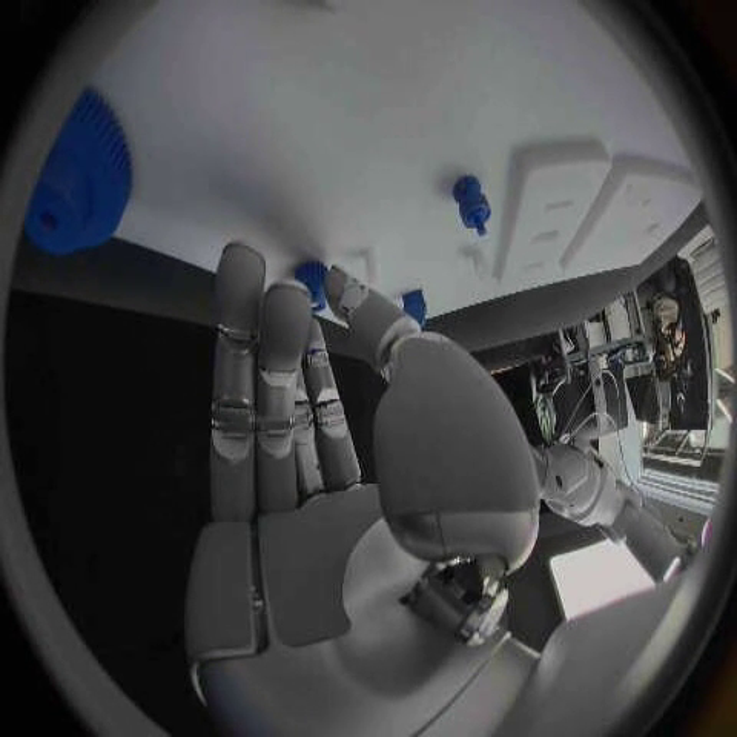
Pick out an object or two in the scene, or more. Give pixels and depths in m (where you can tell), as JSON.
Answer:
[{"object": "blue peg", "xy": [470, 201], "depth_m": 0.070}, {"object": "blue gear", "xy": [77, 177]}]

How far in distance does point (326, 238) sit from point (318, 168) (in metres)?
0.038

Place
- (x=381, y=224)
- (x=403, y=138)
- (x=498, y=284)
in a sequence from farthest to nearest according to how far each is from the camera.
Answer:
(x=498, y=284), (x=381, y=224), (x=403, y=138)

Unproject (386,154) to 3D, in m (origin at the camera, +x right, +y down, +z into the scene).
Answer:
(0.009, -0.064, 0.062)

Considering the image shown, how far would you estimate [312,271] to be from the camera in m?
0.115

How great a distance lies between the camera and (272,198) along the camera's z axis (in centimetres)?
7.1

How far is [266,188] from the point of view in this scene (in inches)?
2.60

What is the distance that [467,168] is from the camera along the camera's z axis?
6.5 cm

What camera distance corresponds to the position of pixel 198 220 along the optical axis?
2.64 inches

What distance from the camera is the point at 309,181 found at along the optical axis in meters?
0.069

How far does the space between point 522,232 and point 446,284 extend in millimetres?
79

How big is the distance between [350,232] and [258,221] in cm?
4.6

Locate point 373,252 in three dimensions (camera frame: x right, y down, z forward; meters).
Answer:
(0.007, -0.056, 0.118)

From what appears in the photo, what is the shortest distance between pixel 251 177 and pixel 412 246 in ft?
0.302

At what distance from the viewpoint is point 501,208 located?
8.4 centimetres

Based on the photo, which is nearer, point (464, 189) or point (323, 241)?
point (464, 189)

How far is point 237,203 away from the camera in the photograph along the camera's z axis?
0.068 metres

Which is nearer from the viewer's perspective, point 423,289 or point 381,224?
point 381,224
